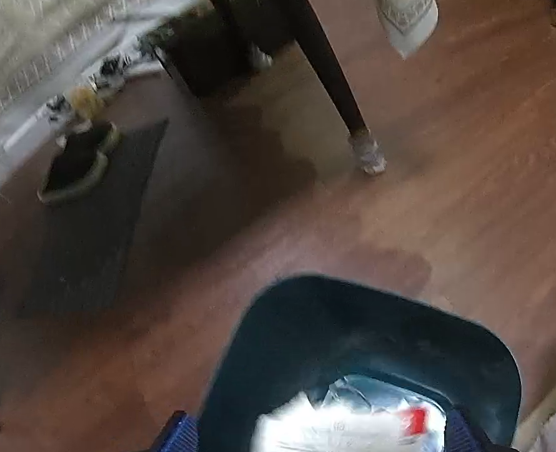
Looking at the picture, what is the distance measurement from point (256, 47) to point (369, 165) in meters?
0.540

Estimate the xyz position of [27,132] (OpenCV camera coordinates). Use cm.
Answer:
(-110.2, -47.3, 140.5)

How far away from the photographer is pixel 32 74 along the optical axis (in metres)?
0.277

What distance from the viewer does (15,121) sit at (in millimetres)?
309

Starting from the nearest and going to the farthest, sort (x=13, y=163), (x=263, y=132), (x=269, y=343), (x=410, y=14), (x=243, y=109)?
(x=269, y=343), (x=410, y=14), (x=263, y=132), (x=243, y=109), (x=13, y=163)

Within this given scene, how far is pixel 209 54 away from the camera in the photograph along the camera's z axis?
97.1cm

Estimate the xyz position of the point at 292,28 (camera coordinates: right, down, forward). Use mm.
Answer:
(12, -283, 494)

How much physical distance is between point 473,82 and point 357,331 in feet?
2.348

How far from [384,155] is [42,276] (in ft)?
2.873

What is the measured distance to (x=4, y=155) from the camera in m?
1.391

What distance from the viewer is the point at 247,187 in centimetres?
78.5

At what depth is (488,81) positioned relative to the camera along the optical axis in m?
0.776

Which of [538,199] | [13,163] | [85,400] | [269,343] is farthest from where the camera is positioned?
[13,163]

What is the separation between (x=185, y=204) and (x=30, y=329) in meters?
0.512

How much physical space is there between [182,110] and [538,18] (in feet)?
3.768

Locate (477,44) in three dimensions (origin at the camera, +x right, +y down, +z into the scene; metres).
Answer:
(0.515, -0.530, 0.872)

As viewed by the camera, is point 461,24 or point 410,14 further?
point 461,24

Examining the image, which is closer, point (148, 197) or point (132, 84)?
point (148, 197)

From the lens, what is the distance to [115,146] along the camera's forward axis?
3.484 ft

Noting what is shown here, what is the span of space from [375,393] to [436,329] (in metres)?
0.241

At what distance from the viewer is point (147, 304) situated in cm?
70.6

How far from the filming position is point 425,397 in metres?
0.446

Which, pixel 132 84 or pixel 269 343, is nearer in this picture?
pixel 269 343
